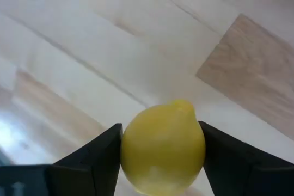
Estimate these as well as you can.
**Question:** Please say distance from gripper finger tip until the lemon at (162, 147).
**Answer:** 3.1 cm away.

